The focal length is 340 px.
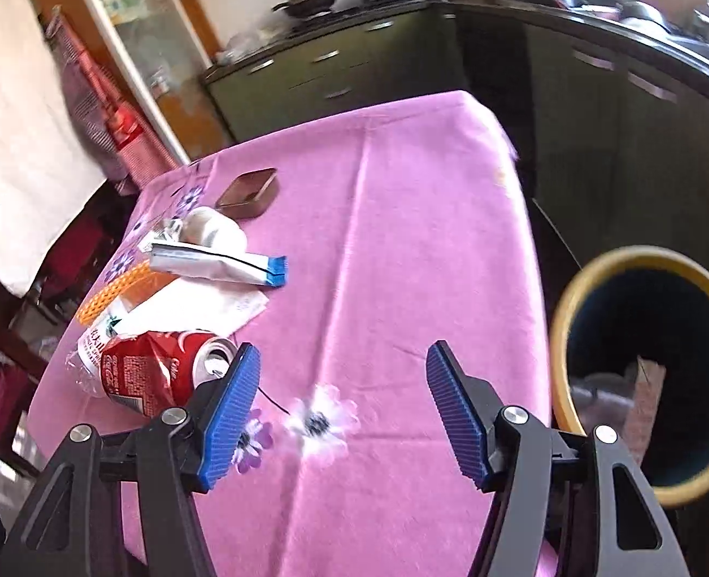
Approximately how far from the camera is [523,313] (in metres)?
0.203

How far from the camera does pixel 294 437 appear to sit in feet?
0.650

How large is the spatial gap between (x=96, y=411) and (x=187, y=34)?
199.0 cm

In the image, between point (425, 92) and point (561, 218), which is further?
point (425, 92)

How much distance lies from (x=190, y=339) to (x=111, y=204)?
1803 mm

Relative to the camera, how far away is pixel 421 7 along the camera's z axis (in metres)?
1.207

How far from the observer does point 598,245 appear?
2.380 ft

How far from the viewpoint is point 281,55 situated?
4.522 feet

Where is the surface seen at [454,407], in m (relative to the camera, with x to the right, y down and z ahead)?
(0.029, 0.034, 0.089)

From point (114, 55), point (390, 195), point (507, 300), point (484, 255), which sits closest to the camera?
point (507, 300)

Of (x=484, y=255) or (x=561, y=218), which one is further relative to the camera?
(x=561, y=218)

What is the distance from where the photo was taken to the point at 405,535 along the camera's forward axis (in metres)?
0.142

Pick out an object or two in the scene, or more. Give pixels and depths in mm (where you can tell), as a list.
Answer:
- table (395,214): 304 mm
- bin (653,374)

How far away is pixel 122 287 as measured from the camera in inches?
11.00

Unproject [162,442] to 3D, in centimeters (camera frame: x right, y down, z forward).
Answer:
(-4.5, 3.7, 6.5)

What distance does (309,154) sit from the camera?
0.437 m

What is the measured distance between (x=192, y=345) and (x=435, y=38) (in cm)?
180.8

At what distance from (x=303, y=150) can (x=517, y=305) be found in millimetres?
364
